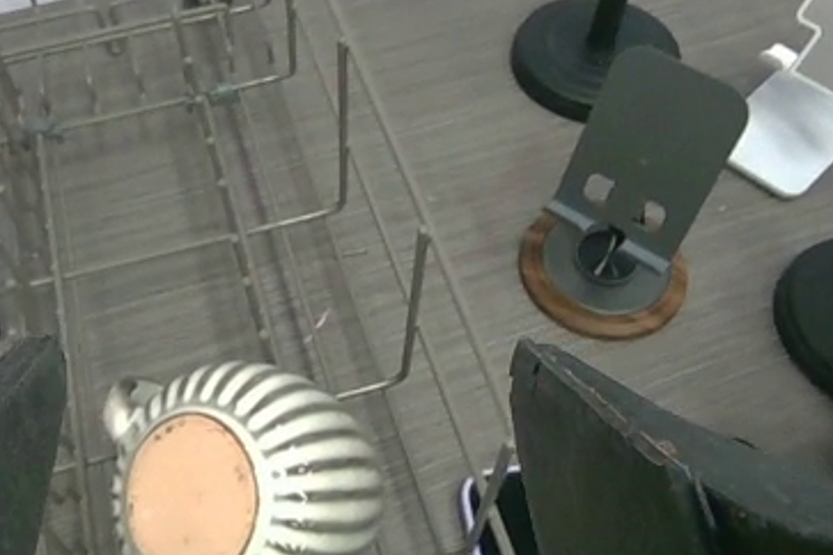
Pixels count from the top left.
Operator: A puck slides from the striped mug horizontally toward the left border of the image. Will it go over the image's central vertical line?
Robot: no
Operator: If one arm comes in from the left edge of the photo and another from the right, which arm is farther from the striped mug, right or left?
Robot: right
